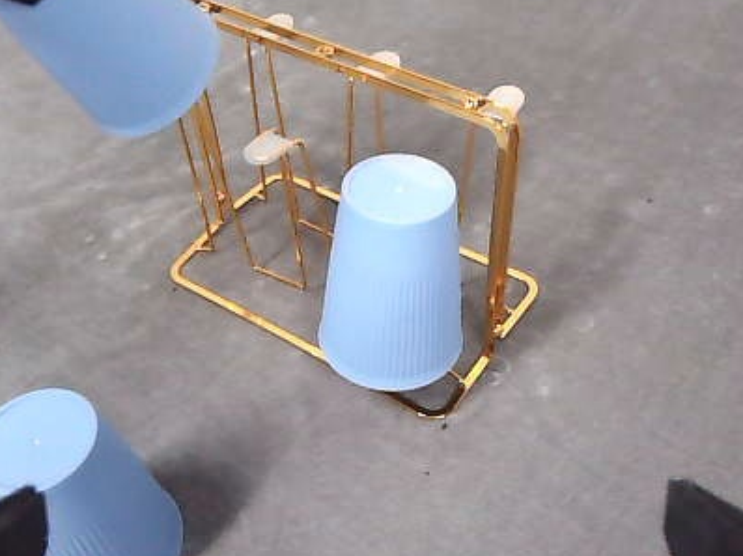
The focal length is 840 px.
- What's the left-right and up-down distance between where the gripper is pointing and the blue cup at column 112, row 549 in cm? No need to be exact.
- 12 cm to the left, then 18 cm down.
- How far forward, along the gripper's axis, is the blue cup at column 112, row 549 from the tips of the jaws in cm? No need to be exact.
- 23 cm.
